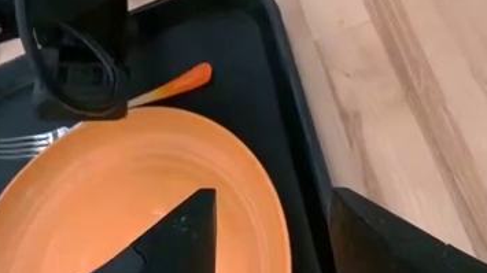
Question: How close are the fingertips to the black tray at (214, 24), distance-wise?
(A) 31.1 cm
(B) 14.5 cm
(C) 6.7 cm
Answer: A

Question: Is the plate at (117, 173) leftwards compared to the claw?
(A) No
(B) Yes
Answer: B

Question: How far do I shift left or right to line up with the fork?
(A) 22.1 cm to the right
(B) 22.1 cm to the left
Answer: B

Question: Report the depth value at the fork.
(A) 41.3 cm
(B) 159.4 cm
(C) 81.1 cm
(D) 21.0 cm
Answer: A

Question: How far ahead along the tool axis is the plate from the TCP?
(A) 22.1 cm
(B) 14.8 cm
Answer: A

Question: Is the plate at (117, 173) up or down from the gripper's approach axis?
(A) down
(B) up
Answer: A

